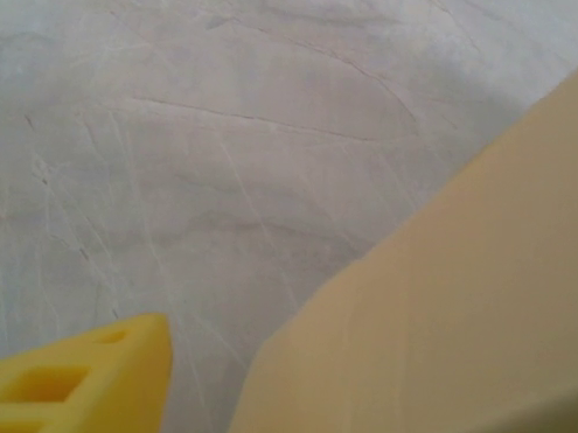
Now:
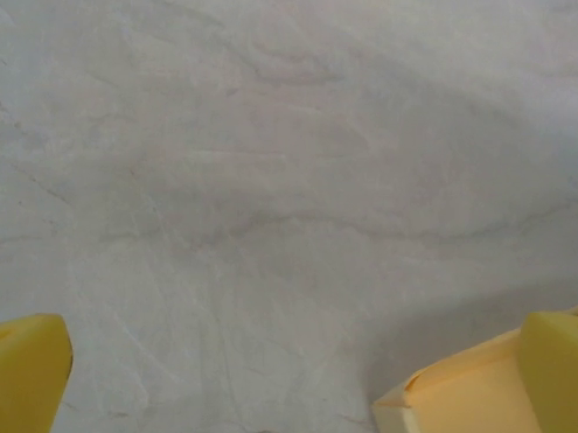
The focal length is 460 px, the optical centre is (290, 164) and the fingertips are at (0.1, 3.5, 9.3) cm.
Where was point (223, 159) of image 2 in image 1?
[174, 119]
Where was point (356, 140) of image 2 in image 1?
[401, 117]
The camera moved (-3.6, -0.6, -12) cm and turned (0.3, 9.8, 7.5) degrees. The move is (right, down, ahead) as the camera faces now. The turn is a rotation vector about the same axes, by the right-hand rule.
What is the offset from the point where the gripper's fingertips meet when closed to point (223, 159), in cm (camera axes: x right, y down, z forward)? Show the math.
Match in image 1: (174, 119)
Lens distortion: small
Without the rotation = (174, 119) rotated by (-0.3, -9.8, -7.5) degrees = (81, 141)
Disparity in x = 81 - 223 = -142 px
Pixels from centre = 81 - 290 = -209 px
Depth = (focal length * move right - pixels from centre * move ahead) / disparity = (460 * (-3.6) - (-209) * (-12)) / (-142) = (-1656 - 2508) / (-142) = -4164 / (-142) = 29.3 cm
Right of the camera = (x - centre x) * depth / focal length = (223 - 290) * 29.3 / 460 = -4.3 cm
Down from the camera = (y - centre y) * depth / focal length = (159 - 164) * 29.3 / 460 = -0.3 cm
Offset = (right, down, depth) - fingertips = (-4.3, -0.3, 29.3) - (0.1, 3.5, 9.3) = (-4.4, -3.8, 20.0) cm
Is that point where the fingertips would close? no
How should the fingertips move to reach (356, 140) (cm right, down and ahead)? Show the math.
Match in image 1: (401, 117)
Lens distortion: small
Without the rotation = (401, 117) rotated by (-0.3, -9.8, -7.5) degrees = (314, 112)
Disparity in x = 314 - 356 = -42 px
Pixels from centre = 314 - 290 = 24 px
Depth = (focal length * move right - pixels from centre * move ahead) / disparity = (460 * (-3.6) - 24 * (-12)) / (-42) = (-1656 - (-288)) / (-42) = -1368 / (-42) = 32.6 cm
Right of the camera = (x - centre x) * depth / focal length = (356 - 290) * 32.6 / 460 = 4.7 cm
Down from the camera = (y - centre y) * depth / focal length = (140 - 164) * 32.6 / 460 = -1.7 cm
Offset = (right, down, depth) - fingertips = (4.7, -1.7, 32.6) - (0.1, 3.5, 9.3) = (4.6, -5.2, 23.3) cm
Is that point where the fingertips would close? no
